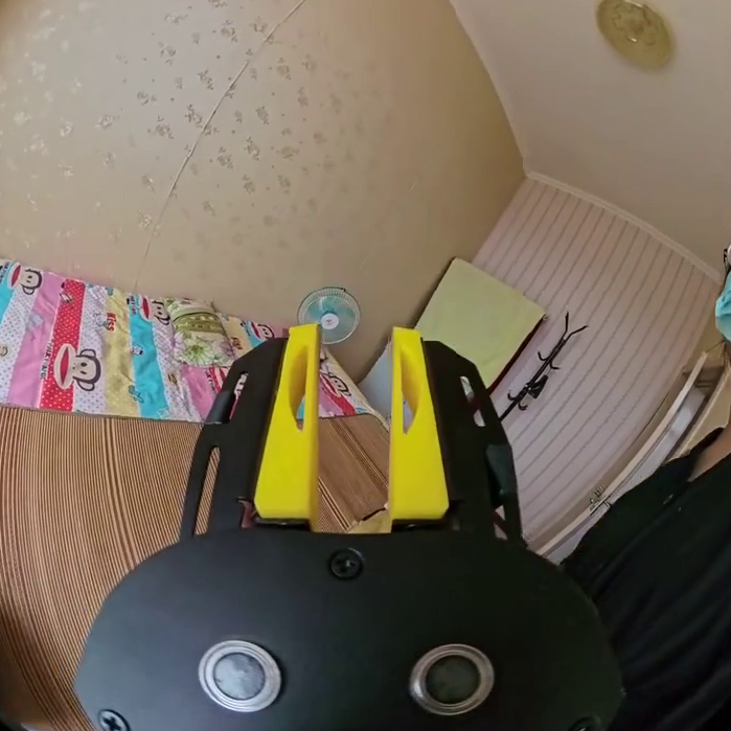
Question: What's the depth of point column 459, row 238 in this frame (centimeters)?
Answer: 307.5 cm

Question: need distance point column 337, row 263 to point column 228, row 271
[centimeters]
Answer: 88.8 cm

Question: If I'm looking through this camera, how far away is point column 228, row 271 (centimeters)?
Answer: 175.0 cm

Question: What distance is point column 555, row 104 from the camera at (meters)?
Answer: 1.711 m

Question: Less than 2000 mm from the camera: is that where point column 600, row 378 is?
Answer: No

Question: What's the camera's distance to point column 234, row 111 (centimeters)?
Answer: 111.8 cm

